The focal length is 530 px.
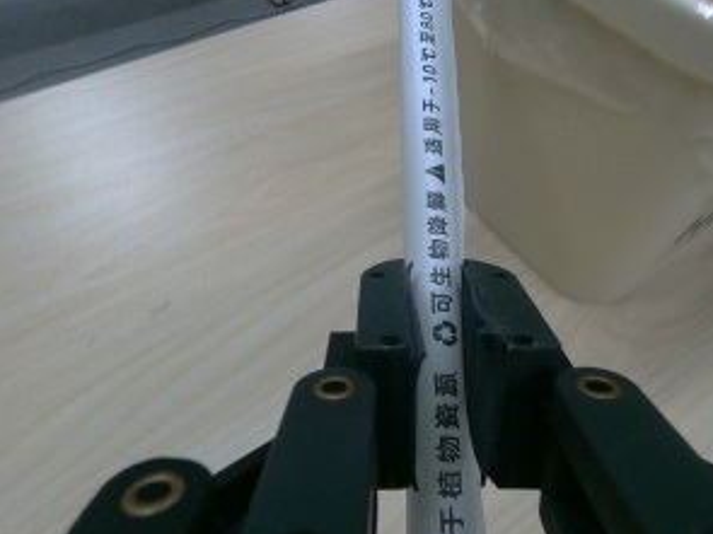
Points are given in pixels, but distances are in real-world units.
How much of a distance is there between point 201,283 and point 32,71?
149.0 cm

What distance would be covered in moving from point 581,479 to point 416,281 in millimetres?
52

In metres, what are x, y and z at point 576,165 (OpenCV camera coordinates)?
(0.090, -0.042, 0.209)

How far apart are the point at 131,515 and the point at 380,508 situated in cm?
16.8

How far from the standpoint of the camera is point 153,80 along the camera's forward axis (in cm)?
36.5

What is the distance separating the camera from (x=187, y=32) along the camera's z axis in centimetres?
155.1

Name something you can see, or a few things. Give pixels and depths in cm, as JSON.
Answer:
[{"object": "cream bin", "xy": [656, 136], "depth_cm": 17.3}, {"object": "tube", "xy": [433, 163], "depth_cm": 12.1}]

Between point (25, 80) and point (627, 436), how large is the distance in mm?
1687

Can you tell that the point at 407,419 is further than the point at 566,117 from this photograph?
No

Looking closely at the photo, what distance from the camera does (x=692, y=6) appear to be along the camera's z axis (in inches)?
5.61

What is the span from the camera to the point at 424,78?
0.445 feet

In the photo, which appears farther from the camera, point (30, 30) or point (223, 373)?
point (30, 30)

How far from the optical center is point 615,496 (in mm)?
53

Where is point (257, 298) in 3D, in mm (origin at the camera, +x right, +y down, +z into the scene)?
(-48, 15, 263)

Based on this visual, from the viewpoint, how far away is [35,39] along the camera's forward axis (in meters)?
1.523

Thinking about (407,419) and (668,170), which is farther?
(668,170)

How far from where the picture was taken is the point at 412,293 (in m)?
0.103

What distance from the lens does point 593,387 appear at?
0.071 m
